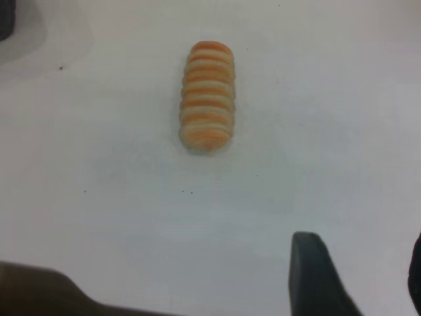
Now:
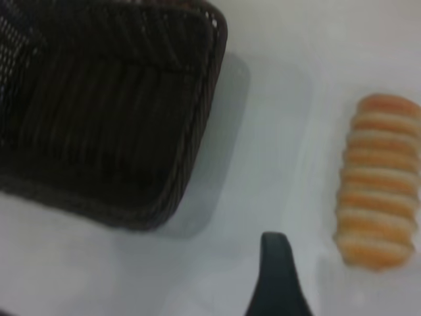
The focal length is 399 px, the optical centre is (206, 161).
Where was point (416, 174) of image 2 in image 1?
[229, 86]
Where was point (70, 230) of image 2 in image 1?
out of view
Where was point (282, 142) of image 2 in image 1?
[138, 80]
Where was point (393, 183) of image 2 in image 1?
[215, 89]
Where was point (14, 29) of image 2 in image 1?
out of view
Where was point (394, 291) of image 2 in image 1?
[223, 168]
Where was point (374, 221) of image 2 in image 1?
[205, 112]
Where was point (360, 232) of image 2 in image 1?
[196, 121]
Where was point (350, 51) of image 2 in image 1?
[183, 24]
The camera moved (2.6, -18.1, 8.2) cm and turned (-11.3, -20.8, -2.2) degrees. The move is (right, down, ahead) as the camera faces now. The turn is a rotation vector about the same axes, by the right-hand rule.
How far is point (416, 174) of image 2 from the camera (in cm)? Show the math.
Same point in image 1: (229, 86)
Lens distortion: small
Without the rotation = (229, 86) rotated by (11.3, 20.8, 2.2) degrees = (397, -9)
Shift in y = -9 - 174 = -183 px
Pixels from centre = -9 - 161 = -170 px
Depth = (focal length * move down - pixels from centre * move ahead) / shift = (399 * (-18.1) - (-170) * 8.2) / (-183) = (-7221.9 - (-1394)) / (-183) = -5827.9 / (-183) = 31.8 cm
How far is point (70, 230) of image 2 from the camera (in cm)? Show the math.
Same point in image 1: out of view, so can't triangulate
Estimated depth ≈ 42.5 cm
